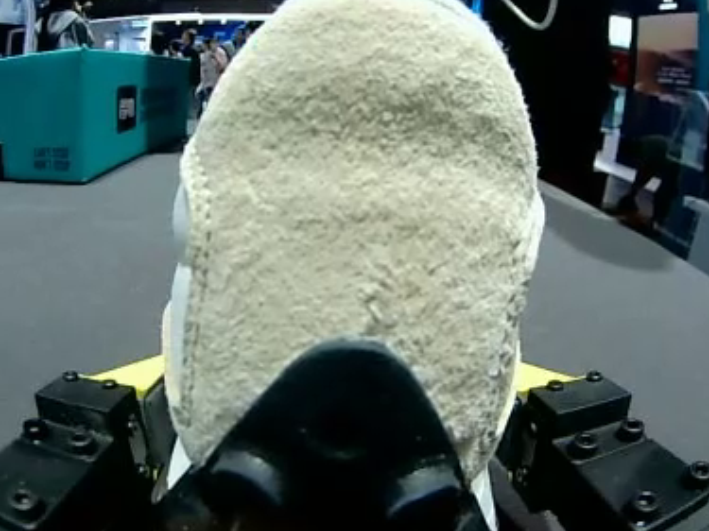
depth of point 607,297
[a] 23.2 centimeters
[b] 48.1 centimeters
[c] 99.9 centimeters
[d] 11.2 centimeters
a

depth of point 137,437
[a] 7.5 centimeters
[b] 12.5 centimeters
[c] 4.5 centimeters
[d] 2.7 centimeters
a

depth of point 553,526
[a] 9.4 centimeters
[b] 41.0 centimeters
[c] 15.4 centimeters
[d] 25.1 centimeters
a

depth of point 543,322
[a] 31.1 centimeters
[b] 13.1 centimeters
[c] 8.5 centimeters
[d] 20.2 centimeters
d

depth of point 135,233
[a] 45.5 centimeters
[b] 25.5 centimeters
b

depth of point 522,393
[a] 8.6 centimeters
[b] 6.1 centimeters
a

